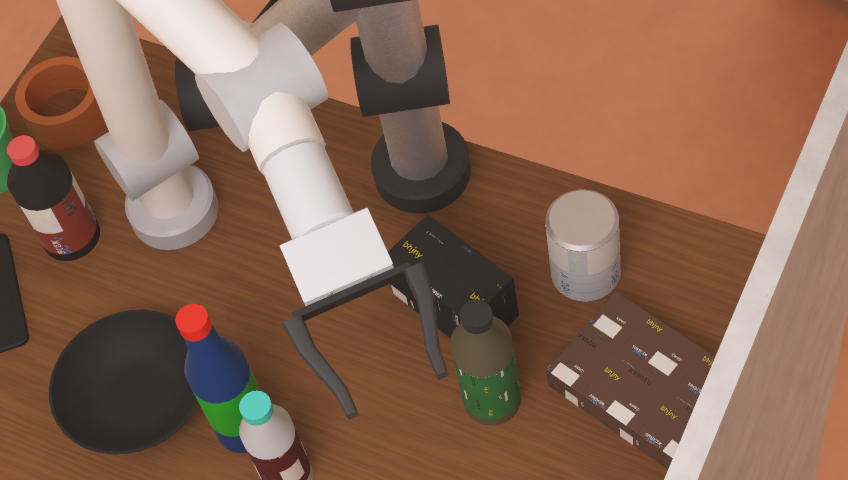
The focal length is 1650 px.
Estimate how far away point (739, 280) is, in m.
1.73
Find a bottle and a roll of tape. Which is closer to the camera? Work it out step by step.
Bottle: pixel (215, 374), depth ≈ 156.0 cm
Roll of tape: pixel (46, 87), depth ≈ 195.5 cm
Compare the depths: 156.0 < 195.5
Closer to the camera: bottle
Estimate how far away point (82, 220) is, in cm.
180.6
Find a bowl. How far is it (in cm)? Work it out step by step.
Pixel: (123, 383)
Edge pixels: (106, 316), (133, 451)
Size in the image = √((133 − 106)² + (451 − 316)²) = 138 px
Real size ≈ 15.2 cm
Distance = focal length × real size / size in the image = 1650 × 15.2 / 138 = 181.7 cm
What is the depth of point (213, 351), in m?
1.54
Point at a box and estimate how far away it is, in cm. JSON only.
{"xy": [452, 275], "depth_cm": 168.0}
